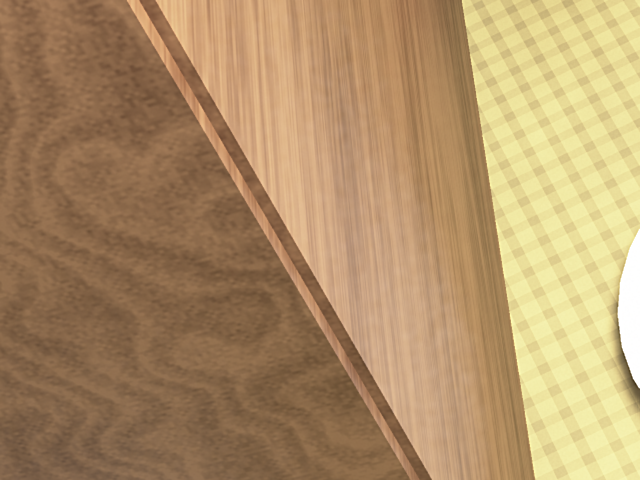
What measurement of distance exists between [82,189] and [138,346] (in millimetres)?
66

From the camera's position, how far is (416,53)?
83.5 centimetres

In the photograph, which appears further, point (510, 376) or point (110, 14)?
point (510, 376)

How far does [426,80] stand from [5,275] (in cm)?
33.2

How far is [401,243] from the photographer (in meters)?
0.696

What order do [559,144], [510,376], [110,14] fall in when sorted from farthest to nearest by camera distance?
[559,144] > [510,376] > [110,14]

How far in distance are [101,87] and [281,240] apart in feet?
0.261

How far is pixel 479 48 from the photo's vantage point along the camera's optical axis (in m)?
0.995

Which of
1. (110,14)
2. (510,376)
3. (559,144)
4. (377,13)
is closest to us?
(110,14)

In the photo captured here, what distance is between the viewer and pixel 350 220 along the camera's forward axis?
0.626 meters

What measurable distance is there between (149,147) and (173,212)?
0.025 m

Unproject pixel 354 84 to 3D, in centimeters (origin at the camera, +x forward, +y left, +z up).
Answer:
(68.9, -1.1, 5.1)

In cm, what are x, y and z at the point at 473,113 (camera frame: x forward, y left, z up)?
(95.2, -6.9, 5.7)

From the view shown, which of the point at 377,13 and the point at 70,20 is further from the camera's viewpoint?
the point at 377,13

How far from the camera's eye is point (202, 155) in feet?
1.677

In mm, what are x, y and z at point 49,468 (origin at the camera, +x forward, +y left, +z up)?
(612, 79, -66)

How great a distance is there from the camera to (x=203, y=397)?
589mm

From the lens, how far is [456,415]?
0.711 m

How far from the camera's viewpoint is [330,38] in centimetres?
67.0

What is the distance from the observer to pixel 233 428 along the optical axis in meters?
0.602

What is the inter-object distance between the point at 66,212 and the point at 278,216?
0.055 meters

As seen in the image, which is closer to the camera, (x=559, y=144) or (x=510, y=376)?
(x=510, y=376)
